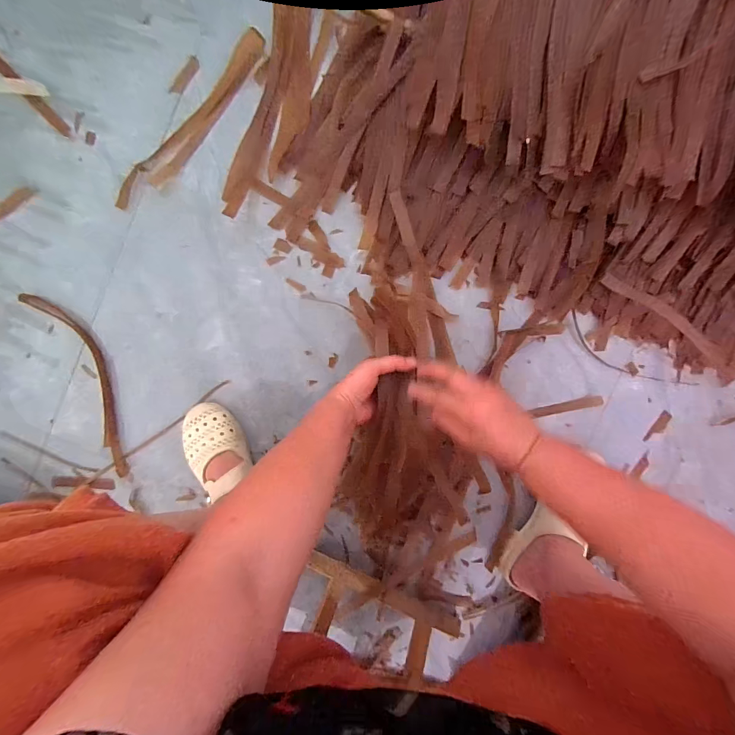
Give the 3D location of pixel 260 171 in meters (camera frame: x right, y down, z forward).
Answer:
(-0.159, -0.292, 0.519)

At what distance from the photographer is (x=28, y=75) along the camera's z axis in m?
0.499

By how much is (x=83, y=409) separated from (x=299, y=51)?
0.639 meters

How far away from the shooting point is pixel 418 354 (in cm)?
44.4

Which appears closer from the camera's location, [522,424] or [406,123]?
[522,424]

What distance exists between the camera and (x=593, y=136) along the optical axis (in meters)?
0.422

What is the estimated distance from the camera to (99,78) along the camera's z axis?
507mm

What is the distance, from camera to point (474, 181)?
0.504 metres

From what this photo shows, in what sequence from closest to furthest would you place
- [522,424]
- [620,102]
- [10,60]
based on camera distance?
[522,424]
[620,102]
[10,60]

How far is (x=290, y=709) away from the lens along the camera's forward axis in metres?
0.184

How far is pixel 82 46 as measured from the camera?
19.86 inches

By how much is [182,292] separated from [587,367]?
649 mm

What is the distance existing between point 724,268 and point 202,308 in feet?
2.601

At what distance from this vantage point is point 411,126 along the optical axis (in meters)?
0.477

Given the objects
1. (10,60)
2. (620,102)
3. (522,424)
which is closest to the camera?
(522,424)

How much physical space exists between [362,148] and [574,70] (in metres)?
0.283

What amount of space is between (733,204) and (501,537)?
594mm

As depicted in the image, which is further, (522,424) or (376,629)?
(376,629)

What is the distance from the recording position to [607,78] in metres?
0.433

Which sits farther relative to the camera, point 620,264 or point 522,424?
point 620,264

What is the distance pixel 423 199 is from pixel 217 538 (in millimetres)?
492

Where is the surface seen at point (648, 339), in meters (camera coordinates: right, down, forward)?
(0.449, -0.045, 0.557)

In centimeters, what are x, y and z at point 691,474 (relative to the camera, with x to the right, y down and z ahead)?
(54.9, 18.1, 58.8)
